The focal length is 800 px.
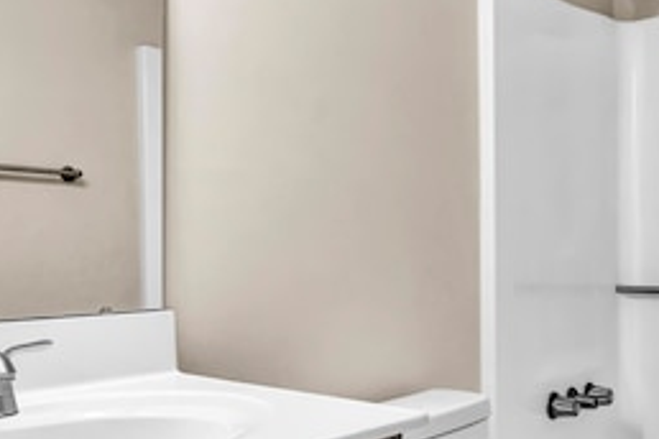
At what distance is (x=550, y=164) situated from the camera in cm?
210

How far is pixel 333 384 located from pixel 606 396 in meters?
0.94

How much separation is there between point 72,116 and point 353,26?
0.62 m

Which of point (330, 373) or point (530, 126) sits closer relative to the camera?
point (330, 373)

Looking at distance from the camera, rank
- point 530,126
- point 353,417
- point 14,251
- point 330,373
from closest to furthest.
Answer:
point 353,417, point 14,251, point 330,373, point 530,126

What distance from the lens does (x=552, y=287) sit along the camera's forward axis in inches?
83.2

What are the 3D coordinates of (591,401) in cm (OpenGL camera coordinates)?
(72, -50, -210)

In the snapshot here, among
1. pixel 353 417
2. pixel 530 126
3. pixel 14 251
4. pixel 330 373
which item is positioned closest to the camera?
pixel 353 417

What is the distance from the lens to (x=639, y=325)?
2.35 meters

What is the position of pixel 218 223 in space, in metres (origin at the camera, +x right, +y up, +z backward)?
(-0.18, -0.01, -1.46)

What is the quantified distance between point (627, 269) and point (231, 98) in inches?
57.7

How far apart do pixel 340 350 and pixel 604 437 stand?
3.48ft

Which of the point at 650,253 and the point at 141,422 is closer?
the point at 141,422

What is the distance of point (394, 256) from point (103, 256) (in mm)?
637

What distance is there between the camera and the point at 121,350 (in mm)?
1327

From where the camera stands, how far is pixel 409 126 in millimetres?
1784

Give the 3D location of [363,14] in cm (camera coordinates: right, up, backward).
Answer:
(8, 43, -170)

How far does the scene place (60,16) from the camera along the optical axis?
1318 millimetres

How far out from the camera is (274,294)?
1524 millimetres

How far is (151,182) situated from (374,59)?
1.87 feet

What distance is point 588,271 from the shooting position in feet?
7.35

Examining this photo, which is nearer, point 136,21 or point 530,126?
point 136,21

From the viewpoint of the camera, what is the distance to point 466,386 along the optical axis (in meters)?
1.89
